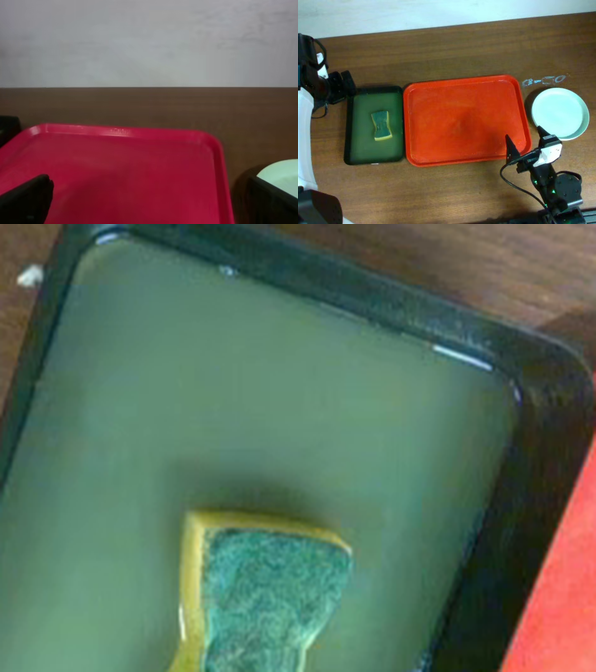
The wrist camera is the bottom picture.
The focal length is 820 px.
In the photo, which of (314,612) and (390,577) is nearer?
(314,612)

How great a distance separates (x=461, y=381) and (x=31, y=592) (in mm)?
177

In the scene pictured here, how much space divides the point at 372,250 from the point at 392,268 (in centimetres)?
1.0

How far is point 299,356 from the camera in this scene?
30.9cm

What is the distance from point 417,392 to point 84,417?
124 millimetres

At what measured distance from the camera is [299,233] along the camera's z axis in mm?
314

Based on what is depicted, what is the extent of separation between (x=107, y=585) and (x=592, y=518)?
190mm

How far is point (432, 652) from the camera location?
1.080 feet

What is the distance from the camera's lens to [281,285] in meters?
0.304

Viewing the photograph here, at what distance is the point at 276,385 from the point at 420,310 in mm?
54

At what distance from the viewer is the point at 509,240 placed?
338 mm

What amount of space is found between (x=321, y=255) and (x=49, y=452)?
0.374 feet

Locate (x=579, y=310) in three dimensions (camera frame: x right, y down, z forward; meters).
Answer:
(0.103, -0.051, 0.347)

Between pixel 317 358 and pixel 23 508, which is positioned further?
pixel 317 358

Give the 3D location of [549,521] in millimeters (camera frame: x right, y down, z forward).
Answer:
(83, 26, 305)

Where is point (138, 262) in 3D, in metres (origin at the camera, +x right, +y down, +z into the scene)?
(-0.057, -0.066, 0.290)

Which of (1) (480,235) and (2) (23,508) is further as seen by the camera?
(1) (480,235)

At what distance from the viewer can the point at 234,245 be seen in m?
0.285

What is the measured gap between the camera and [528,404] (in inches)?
12.90

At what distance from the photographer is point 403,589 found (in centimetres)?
32.6

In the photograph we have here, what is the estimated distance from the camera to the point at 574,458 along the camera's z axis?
0.306 meters
